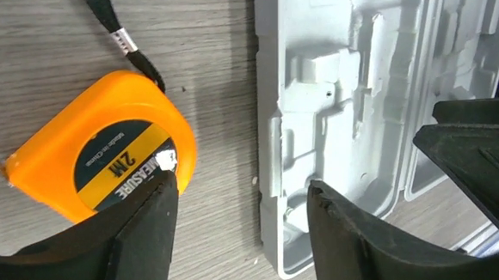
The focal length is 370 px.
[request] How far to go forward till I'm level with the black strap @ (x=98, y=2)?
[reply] About 3.4cm, forward only.
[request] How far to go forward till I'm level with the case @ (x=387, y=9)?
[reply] About 12.3cm, forward only.
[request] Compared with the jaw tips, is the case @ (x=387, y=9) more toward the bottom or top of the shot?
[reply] The case @ (x=387, y=9) is closer to the top edge than the jaw tips.
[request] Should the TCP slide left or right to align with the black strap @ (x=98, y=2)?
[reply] For the black strap @ (x=98, y=2), it's left.
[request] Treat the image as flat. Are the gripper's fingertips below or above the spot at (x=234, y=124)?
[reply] In the image, the gripper's fingertips are below the spot at (x=234, y=124).
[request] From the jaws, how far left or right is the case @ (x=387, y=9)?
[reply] Estimate: 8.7cm right.
